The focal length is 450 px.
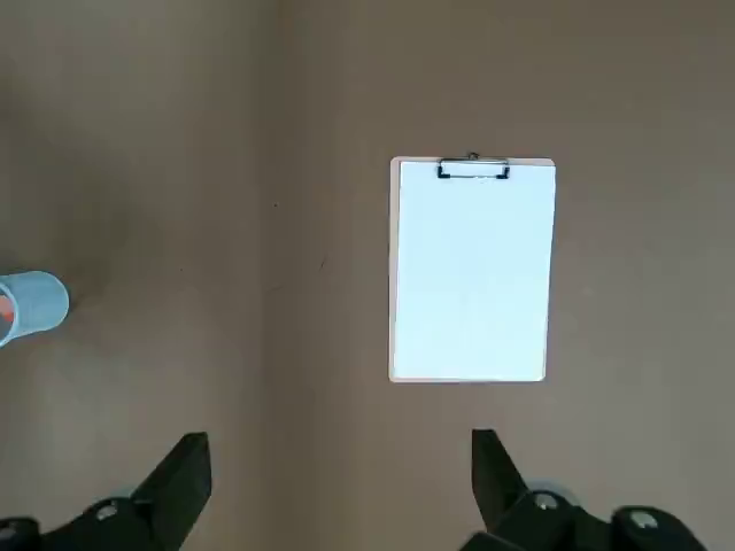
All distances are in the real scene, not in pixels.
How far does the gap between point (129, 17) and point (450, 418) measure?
2.263ft

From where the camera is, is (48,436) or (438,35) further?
(48,436)

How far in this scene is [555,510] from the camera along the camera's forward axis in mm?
92

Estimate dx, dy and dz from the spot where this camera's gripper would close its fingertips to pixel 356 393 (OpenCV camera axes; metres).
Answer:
(-0.009, 0.108, 0.469)

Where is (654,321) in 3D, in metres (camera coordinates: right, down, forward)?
(0.402, 0.063, 0.622)

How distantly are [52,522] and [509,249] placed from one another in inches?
29.60

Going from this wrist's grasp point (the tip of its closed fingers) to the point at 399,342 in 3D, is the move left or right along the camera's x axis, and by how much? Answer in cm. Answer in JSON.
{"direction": "right", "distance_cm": 5.0}

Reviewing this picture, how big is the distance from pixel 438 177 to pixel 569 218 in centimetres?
18.9

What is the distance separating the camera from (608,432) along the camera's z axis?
25.02 inches

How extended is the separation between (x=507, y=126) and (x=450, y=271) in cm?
20.8

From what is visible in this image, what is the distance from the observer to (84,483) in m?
0.63

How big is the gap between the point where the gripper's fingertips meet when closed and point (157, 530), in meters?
0.07

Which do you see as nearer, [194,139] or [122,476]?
[194,139]

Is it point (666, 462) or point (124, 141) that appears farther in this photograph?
point (666, 462)

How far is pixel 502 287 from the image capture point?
614 millimetres

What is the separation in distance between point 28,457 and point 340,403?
447mm

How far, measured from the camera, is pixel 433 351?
621 millimetres

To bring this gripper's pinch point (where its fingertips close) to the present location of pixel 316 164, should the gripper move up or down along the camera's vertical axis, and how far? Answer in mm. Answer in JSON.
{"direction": "up", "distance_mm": 206}

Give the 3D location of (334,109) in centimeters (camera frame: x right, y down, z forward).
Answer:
(-4.5, -22.3, 58.8)

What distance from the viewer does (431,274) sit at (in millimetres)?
611

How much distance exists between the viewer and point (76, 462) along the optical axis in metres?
0.62

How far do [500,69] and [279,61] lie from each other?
0.29m

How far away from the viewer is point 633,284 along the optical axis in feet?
2.02

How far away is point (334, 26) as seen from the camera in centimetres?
57.9

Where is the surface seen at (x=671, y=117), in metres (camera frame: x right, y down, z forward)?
(0.409, -0.217, 0.597)
